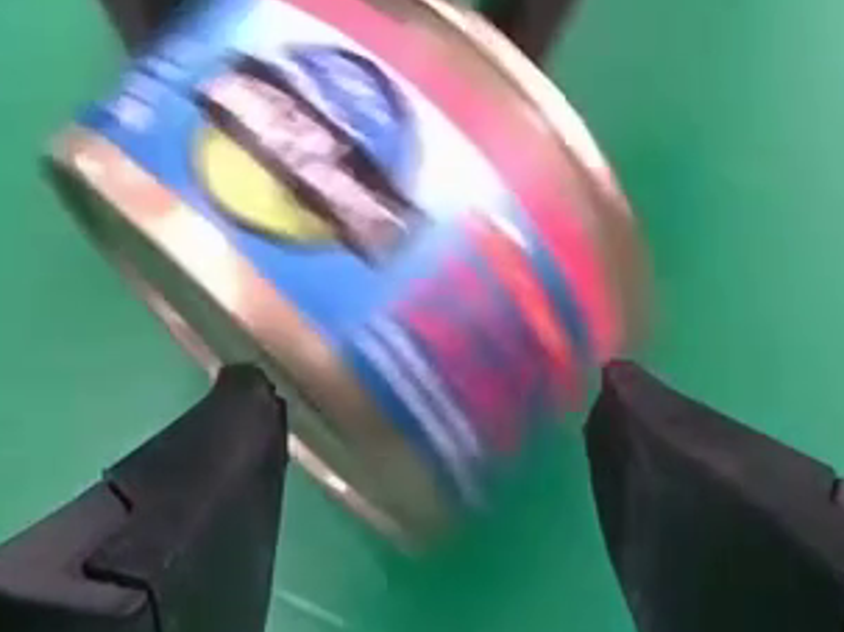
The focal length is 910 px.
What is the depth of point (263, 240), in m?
0.105
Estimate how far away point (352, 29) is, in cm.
11.2
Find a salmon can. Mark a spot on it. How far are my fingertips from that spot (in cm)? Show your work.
Where the fingertips would meet: at (434, 411), depth ~ 11.0 cm
Salmon can: at (332, 176), depth ~ 10.5 cm
Forward = object depth - fingertip depth = 10.5 - 11.0 = -0.5 cm
Right of the fingertips ~ -1.2 cm
Down from the fingertips ~ -2.8 cm
Straight-line distance = sqrt(forward**2 + right**2 + down**2) = sqrt((-0.5)**2 + (-1.2)**2 + (-2.8)**2) = 3.1 cm
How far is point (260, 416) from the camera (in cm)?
9.0
